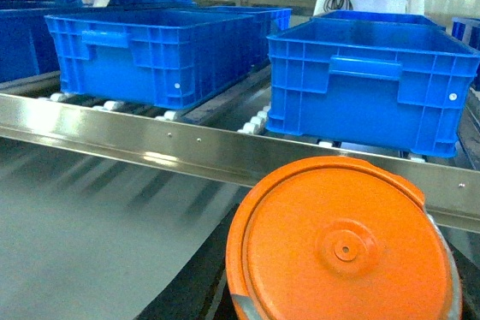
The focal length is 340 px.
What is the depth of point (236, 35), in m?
0.90
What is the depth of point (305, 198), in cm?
6.9
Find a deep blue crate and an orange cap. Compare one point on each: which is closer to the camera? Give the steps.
Deep blue crate: pixel (387, 85), depth ≈ 53.6 cm
Orange cap: pixel (335, 247), depth ≈ 6.5 cm
Comparison: 6.5 < 53.6
Closer to the camera: orange cap
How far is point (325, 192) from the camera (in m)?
0.07
